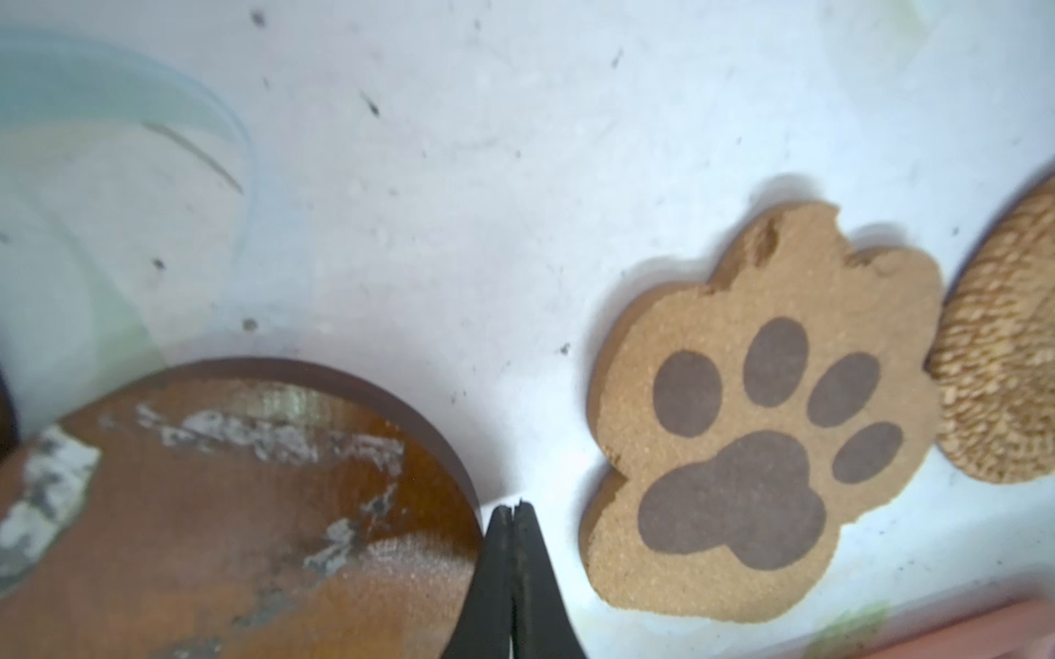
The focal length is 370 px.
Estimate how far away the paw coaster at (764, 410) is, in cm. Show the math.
True size ≈ 12.5 cm
Edges: (751, 621), (776, 207)
Size in pixels = √((776 - 751)² + (621 - 207)²) = 415 px
Distance from the camera = focal length × true size / size in pixels = 370 × 12.5 / 415 = 11.1 cm
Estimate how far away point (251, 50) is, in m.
0.069
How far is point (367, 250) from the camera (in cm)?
8.1
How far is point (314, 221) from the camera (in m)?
0.078
